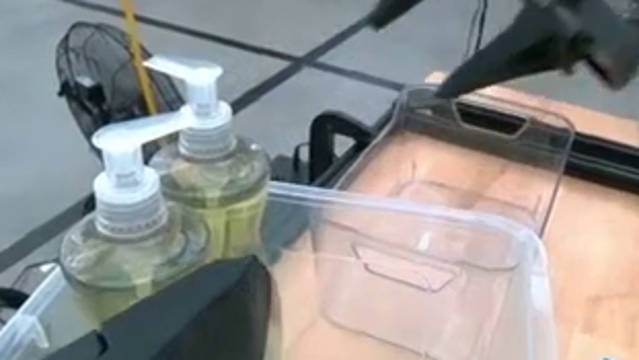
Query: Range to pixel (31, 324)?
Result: Approximately 30.7 cm.
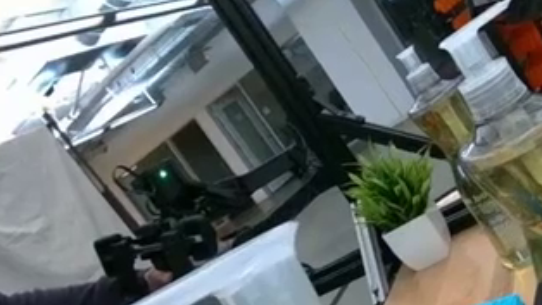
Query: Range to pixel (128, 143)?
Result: Approximately 536.0 cm.
